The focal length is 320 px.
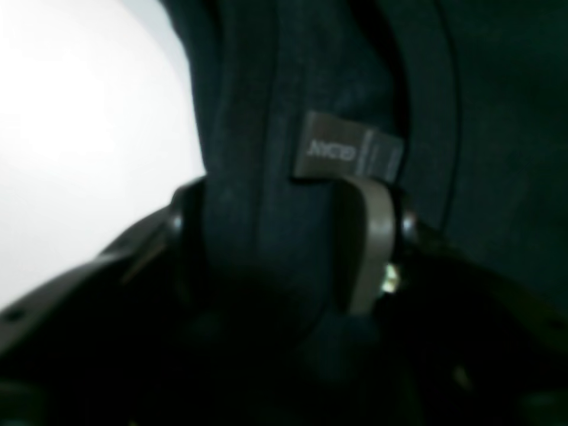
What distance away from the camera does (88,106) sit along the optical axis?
101mm

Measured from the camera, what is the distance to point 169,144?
0.110m

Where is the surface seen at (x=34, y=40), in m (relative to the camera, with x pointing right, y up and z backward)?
(-0.075, 0.052, -0.095)

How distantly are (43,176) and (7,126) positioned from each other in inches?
0.67

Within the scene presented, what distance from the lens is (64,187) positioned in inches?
3.87

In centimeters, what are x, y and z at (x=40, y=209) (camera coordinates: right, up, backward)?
(-7.4, 0.1, -9.6)

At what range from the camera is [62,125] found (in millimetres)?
98

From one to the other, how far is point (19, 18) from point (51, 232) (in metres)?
0.065

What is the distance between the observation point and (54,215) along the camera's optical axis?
3.83 inches

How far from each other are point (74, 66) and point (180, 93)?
3.2cm

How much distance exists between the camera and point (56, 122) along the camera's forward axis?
98 mm

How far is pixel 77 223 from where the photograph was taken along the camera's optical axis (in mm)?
100

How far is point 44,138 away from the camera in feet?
0.316

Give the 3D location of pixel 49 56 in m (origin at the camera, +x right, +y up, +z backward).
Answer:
(-0.071, 0.048, -0.097)

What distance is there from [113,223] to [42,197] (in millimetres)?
21

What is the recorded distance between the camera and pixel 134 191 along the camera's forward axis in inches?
4.16

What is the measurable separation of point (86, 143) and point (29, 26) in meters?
0.037
